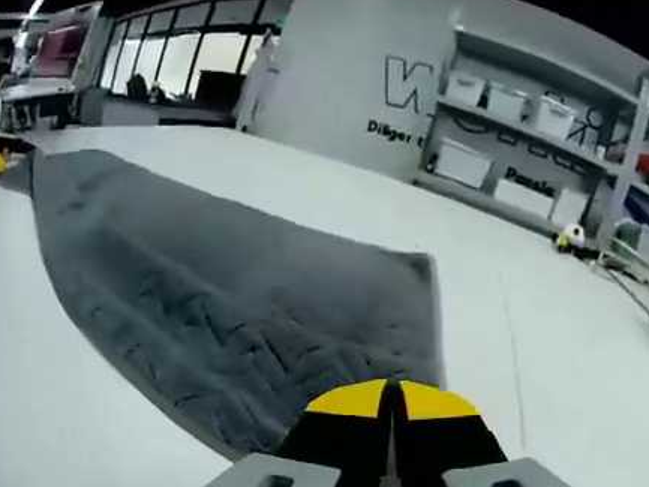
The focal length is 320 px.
pixel <523, 291> distance from lens (inches) = 16
measured distance pixel <243, 367> to pixel <556, 394> (inches) = 10
distance between pixel <317, 137> and pixel <523, 291> (inches) = 109
pixel <308, 81> distance to camera (inches) = 109
pixel <556, 394> depth from viewpoint (inches) = 8
far object pixel <227, 225> vs pixel <317, 137> = pixel <317, 137>
